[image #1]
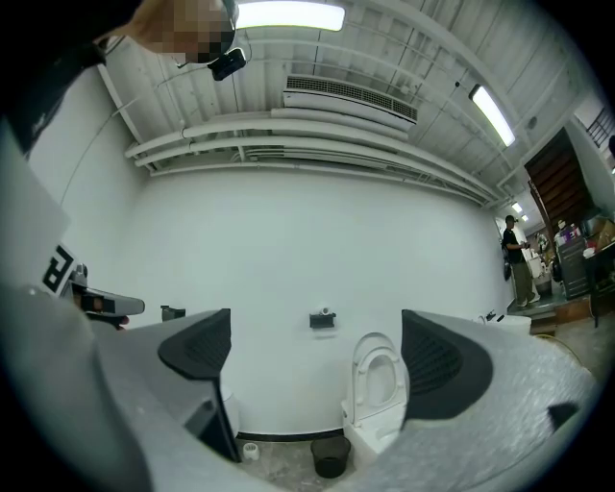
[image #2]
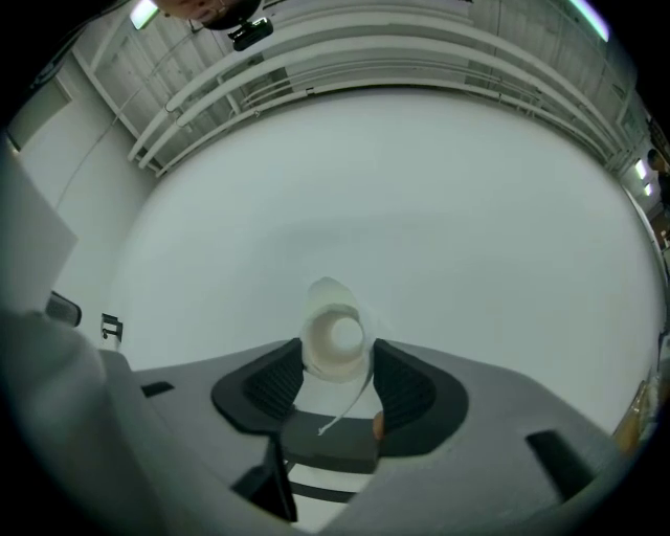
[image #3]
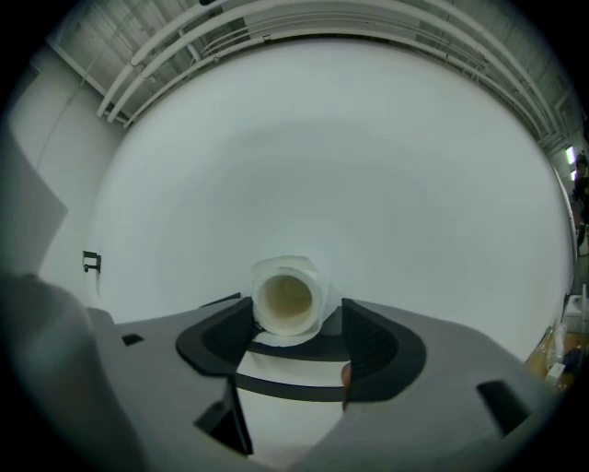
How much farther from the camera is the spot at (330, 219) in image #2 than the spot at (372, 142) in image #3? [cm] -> 8.8 cm.
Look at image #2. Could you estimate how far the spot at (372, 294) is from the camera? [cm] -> About 22.7 cm.
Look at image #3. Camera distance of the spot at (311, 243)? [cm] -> About 19.2 cm.
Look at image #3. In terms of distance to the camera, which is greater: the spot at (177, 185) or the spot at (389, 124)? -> The spot at (177, 185).
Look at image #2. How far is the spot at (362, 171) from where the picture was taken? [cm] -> About 34.4 cm.
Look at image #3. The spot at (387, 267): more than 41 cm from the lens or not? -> No.
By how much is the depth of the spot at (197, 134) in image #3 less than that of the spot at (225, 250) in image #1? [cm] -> 76.9 cm.
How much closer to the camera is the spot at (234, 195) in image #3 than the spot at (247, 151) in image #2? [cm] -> 35.7 cm.
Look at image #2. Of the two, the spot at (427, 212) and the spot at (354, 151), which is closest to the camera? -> The spot at (427, 212).
